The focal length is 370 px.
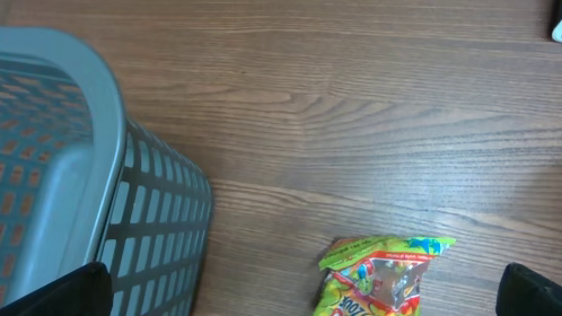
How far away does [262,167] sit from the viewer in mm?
471

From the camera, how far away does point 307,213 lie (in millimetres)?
449

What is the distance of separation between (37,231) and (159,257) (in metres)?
0.287

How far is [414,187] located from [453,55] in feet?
0.572

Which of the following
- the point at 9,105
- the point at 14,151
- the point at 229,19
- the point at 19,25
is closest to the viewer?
the point at 9,105

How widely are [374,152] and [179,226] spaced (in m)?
0.241

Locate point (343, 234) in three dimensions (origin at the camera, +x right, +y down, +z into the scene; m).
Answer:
(0.075, 0.091, 0.436)

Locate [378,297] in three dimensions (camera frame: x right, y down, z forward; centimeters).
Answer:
(10.3, 14.7, 38.2)

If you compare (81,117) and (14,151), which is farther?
(14,151)

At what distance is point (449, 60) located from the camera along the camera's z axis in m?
0.446

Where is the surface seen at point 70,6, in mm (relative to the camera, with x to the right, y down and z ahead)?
(-327, -237, 582)

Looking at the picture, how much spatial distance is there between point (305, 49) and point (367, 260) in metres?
0.280

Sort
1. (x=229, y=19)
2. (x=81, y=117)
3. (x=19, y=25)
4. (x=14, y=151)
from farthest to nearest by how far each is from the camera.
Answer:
(x=19, y=25) > (x=229, y=19) > (x=14, y=151) > (x=81, y=117)

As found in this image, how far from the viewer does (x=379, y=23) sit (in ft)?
1.554

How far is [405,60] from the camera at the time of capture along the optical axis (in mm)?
458

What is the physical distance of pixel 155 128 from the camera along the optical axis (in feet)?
1.681

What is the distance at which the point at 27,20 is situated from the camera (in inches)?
23.36

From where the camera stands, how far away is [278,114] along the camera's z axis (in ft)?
1.571

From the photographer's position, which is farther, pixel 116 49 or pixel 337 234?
pixel 116 49

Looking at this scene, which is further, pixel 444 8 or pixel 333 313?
pixel 444 8

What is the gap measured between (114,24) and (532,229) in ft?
2.044

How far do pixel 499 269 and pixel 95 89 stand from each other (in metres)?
0.426

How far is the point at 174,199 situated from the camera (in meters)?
0.327
